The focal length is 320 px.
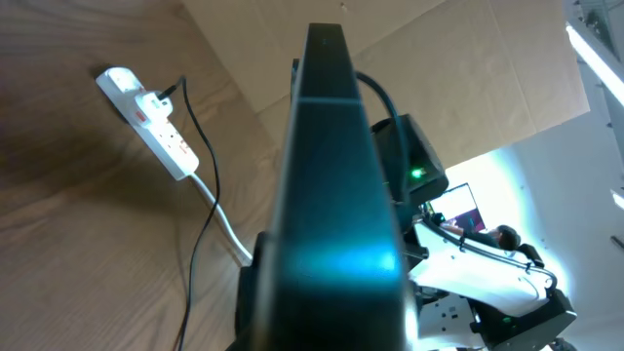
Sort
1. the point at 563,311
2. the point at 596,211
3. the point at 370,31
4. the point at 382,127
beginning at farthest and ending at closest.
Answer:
1. the point at 596,211
2. the point at 370,31
3. the point at 563,311
4. the point at 382,127

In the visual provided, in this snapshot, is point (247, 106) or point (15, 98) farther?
point (247, 106)

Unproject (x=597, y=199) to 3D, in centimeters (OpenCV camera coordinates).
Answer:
(308.6, 25.5, 341.9)

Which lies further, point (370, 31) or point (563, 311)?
point (370, 31)

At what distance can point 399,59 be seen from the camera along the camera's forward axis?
0.81 m

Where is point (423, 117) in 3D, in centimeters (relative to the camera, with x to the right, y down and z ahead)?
(29.6, -15.9, 85.8)

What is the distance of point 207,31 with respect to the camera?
2.838ft

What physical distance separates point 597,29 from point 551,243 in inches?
89.84

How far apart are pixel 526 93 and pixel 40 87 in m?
0.96

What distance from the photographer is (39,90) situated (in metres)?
0.41

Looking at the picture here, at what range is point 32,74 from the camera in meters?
0.41

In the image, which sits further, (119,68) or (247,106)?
(247,106)

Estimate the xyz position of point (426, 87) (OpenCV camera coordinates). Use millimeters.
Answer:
(293, -232, 824)

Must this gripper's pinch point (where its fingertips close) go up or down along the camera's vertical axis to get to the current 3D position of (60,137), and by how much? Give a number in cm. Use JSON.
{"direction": "up", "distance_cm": 8.3}

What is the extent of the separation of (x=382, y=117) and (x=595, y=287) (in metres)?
4.53

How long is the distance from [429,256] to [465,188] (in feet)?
11.17

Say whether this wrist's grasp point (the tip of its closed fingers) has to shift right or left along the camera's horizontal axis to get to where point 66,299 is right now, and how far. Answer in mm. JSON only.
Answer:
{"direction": "left", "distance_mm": 268}

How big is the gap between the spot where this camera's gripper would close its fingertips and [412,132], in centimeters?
16.9

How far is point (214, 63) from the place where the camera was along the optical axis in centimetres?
85.4

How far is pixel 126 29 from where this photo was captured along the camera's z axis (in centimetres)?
60.0

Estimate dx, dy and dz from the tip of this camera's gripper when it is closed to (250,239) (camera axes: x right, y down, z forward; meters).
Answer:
(-0.135, 0.100, 0.576)

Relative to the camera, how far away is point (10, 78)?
1.259 ft

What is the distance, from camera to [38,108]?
39.8cm

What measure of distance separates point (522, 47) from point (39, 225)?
3.134 ft

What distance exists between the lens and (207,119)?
0.72 metres

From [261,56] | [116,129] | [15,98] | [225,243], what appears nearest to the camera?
[15,98]

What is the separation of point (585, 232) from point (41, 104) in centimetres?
472.3
